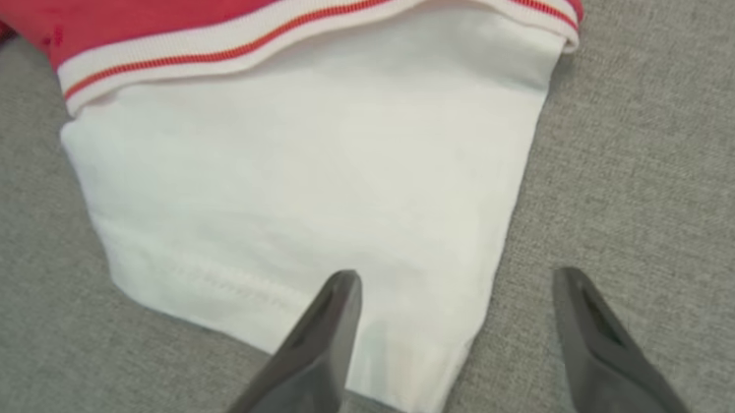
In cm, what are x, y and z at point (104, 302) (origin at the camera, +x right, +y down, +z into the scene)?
(-7.9, 2.9, 15.4)

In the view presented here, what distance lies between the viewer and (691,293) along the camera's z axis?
0.344 ft

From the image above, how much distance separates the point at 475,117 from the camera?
0.450 ft

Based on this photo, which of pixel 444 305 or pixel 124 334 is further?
pixel 124 334

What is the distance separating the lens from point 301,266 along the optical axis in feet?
0.428

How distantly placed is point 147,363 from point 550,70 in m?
0.141

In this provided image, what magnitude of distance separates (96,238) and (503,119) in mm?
132

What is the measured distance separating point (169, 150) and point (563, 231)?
10.9cm

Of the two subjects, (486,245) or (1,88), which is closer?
(486,245)

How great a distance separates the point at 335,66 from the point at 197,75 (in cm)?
4.0

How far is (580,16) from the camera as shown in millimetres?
145

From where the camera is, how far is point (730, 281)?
4.06 inches

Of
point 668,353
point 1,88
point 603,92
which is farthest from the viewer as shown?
point 1,88

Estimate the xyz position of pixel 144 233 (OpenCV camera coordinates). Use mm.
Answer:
(-60, 8, 139)

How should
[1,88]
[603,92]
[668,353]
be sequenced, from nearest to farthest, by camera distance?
1. [668,353]
2. [603,92]
3. [1,88]

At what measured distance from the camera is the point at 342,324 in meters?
0.094

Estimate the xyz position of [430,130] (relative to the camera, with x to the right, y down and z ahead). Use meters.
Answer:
(0.018, -0.021, 0.138)

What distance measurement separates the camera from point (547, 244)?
0.393 ft

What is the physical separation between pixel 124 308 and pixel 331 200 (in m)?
0.072

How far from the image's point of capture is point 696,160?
0.118m

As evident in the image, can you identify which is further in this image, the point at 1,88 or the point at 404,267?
the point at 1,88

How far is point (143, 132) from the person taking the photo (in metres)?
0.146
